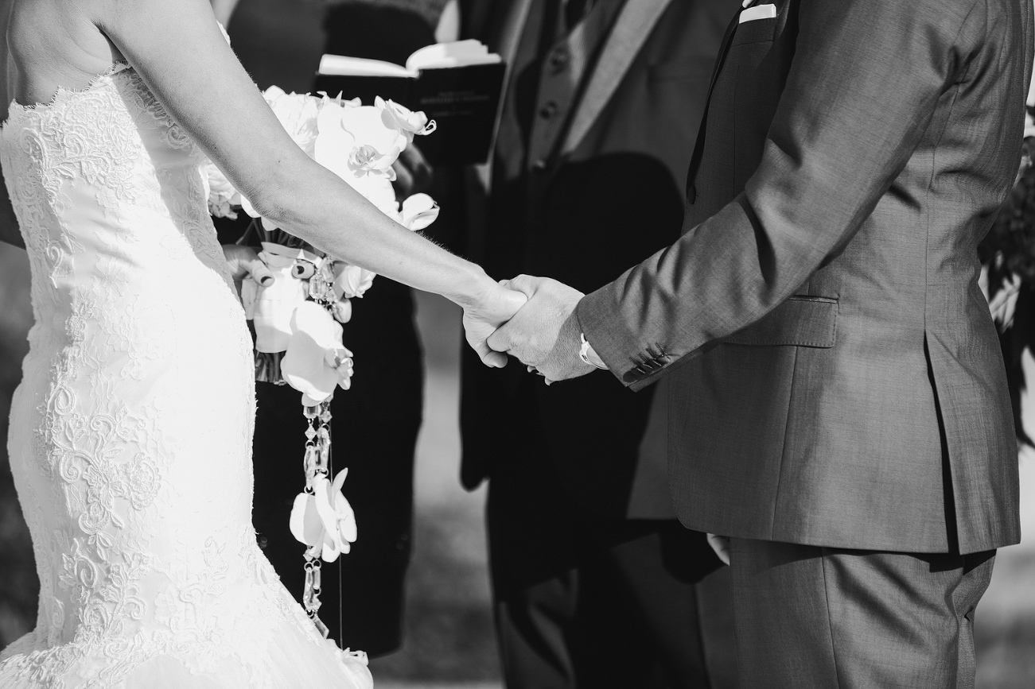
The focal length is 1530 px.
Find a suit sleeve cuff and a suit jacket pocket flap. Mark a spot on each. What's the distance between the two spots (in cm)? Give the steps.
Suit sleeve cuff: pixel (618, 340), depth ≈ 185.8 cm
Suit jacket pocket flap: pixel (793, 324), depth ≈ 179.2 cm
Gap across the image ≈ 20.2 cm
Depth gap = 185.8 − 179.2 = 6.6 cm
Total distance = √(gap across the image² + depth gap²) = √(20.2² + 6.6²) = 21.3 cm
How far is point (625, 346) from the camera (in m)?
1.853
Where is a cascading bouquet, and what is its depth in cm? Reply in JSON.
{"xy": [322, 293], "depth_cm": 209.9}
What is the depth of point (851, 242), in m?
1.765
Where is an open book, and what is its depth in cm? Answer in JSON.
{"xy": [432, 92], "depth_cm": 239.3}
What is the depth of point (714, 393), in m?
1.876
